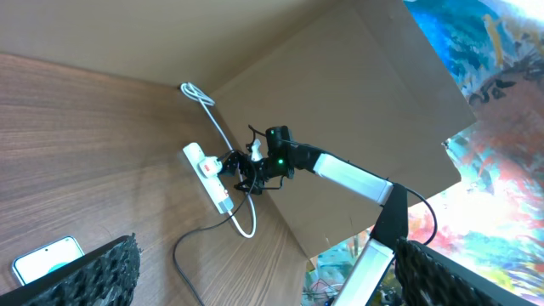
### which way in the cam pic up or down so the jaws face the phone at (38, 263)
down

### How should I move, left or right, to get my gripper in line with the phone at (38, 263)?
left

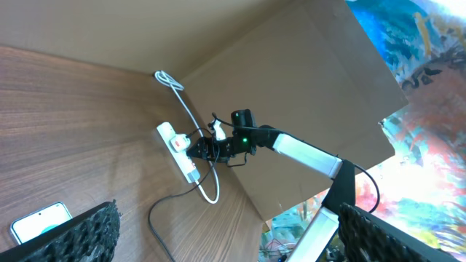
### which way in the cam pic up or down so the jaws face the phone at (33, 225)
down

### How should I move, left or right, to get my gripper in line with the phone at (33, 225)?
left

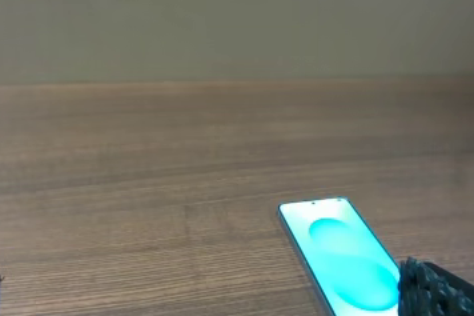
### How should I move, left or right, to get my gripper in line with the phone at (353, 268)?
right

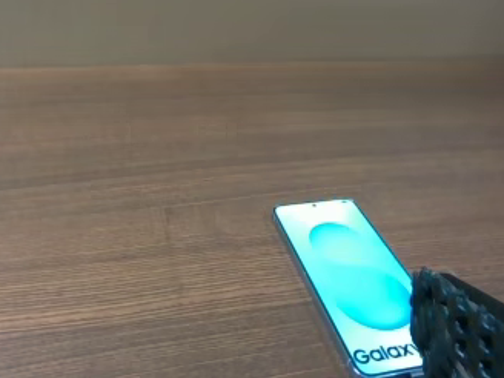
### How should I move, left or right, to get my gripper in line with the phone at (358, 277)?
right

